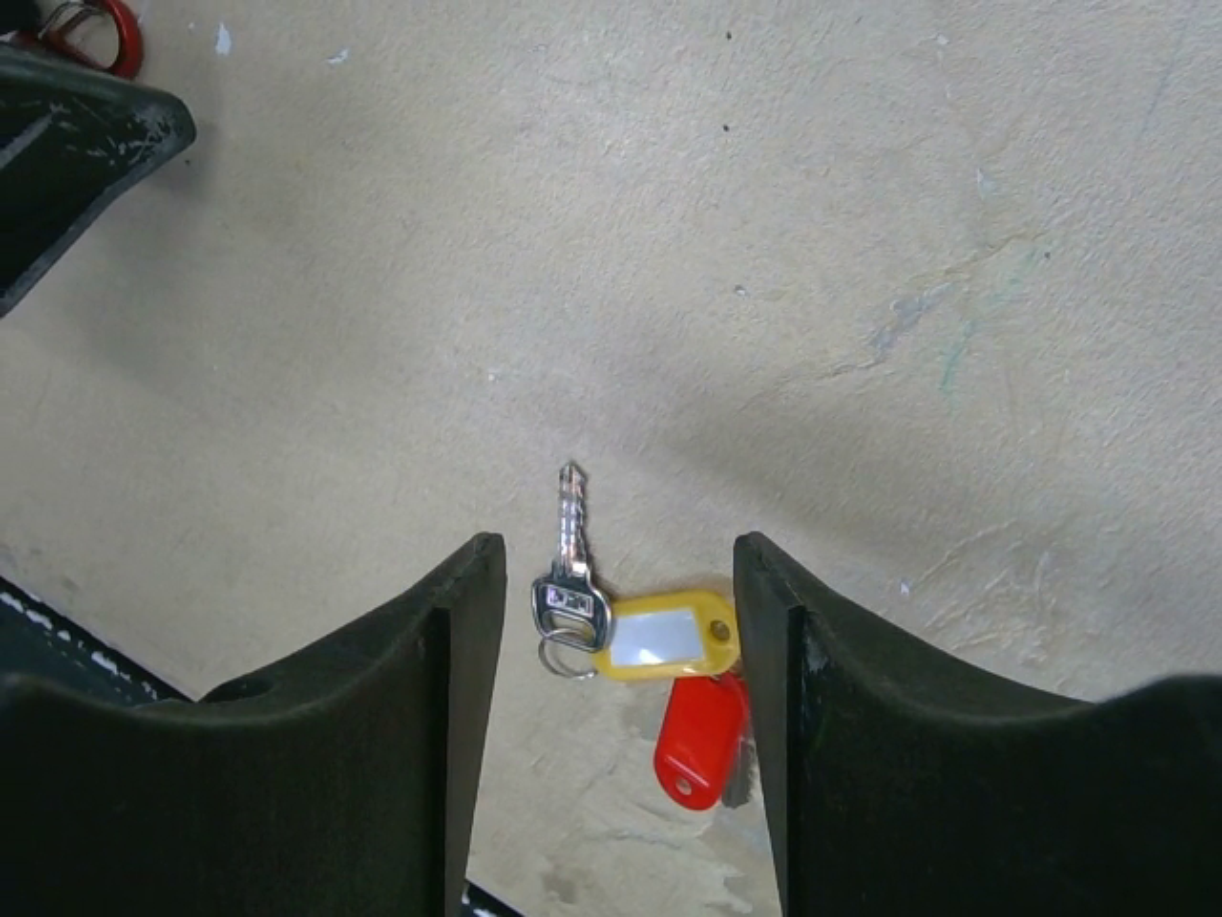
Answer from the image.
A gripper closing on the red clip at (707, 711) needs an opening of about 0.021 meters.
Measured point to point, the red clip at (707, 711) and the yellow tag at (676, 635) are 0.023 meters apart.
